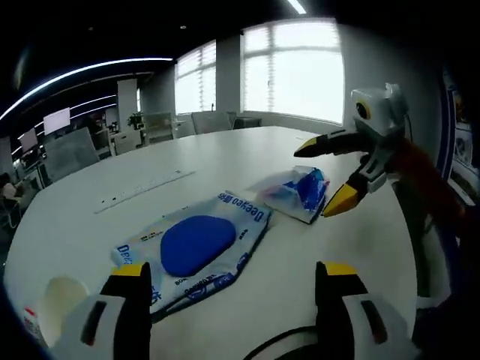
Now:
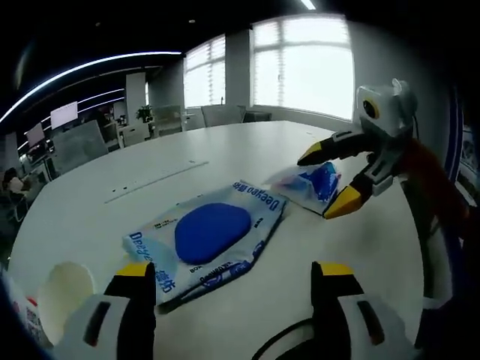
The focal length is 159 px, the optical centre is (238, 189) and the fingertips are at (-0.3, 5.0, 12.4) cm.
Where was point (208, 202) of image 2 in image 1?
[193, 215]
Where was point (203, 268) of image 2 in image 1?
[188, 281]
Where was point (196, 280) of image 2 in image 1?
[180, 292]
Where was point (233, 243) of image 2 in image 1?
[218, 255]
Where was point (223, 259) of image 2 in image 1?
[207, 272]
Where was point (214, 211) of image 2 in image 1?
[199, 223]
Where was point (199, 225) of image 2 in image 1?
[183, 237]
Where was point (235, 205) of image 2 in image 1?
[220, 217]
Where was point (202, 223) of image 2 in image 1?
[187, 235]
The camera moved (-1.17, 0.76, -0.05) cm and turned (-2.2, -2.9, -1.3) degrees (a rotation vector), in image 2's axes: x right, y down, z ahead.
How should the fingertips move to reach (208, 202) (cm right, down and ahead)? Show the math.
In image 1: (193, 215)
Lens distortion: small
With the camera's turn undone = (193, 215) rotated by (2.2, 2.9, 1.3) degrees = (201, 208)
Parallax in x = 201 - 208 = -7 px, too small to triangulate
Depth by eye ≈ 23.8 cm
Right of the camera = (x - centre x) · depth / focal length = (208 - 238) · 23.8 / 159 = -4.5 cm
Down from the camera = (y - centre y) · depth / focal length = (202 - 189) · 23.8 / 159 = 1.9 cm
From the fingertips = (right, down, depth) - fingertips = (-4.5, 1.9, 23.8) - (-0.3, 5.0, 12.4) = (-4.2, -3.1, 11.4) cm
Between the fingers? no
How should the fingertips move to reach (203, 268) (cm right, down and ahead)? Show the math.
In image 1: (188, 281)
Lens distortion: too large to triangulate
Depth by eye ≈ 14.7 cm
Right of the camera ≈ -3.6 cm
Down from the camera ≈ 8.2 cm
From the fingertips = (right, down, depth) - fingertips = (-3.6, 8.2, 14.7) - (-0.3, 5.0, 12.4) = (-3.3, 3.2, 2.3) cm
Between the fingers? no
